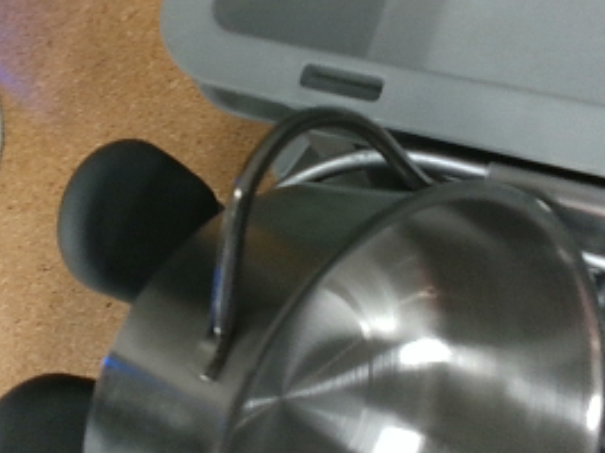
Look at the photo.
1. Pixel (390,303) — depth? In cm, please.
18.9 centimeters from the camera.
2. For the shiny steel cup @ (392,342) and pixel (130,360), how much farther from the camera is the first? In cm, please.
6.2 centimeters.
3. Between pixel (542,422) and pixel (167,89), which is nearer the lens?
The nearer one is pixel (542,422).
